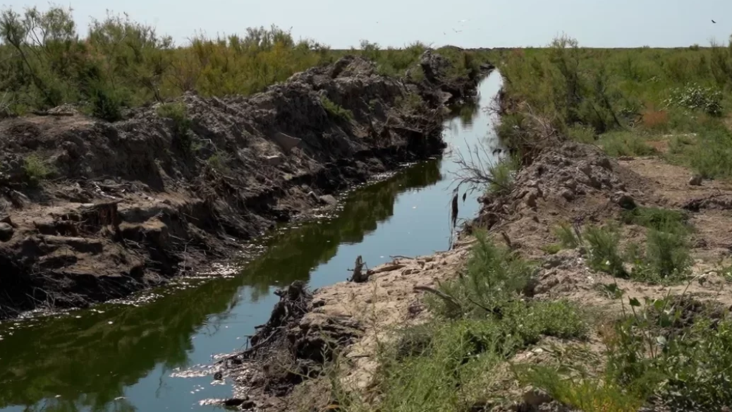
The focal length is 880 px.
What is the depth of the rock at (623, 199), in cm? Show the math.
Opposite edges: (614, 194), (636, 207)
Actual size ≈ 36.7 cm
Size in pixels = √((636 − 614)² + (207 − 194)²) = 26 px
Depth = focal length × actual size ÷ size in pixels = 880 × 36.7 ÷ 26 = 1242.2 cm
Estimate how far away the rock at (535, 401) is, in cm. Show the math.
Opposite edges: (522, 399), (552, 399)
Actual size ≈ 21.2 cm
Size in pixels = 552 − 522 = 30 px
Depth = focal length × actual size ÷ size in pixels = 880 × 21.2 ÷ 30 = 621.9 cm
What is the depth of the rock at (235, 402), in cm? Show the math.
Opposite edges: (224, 399), (248, 400)
Actual size ≈ 23.8 cm
Size in pixels = √((248 − 224)² + (400 − 399)²) = 24 px
Depth = focal length × actual size ÷ size in pixels = 880 × 23.8 ÷ 24 = 872.7 cm
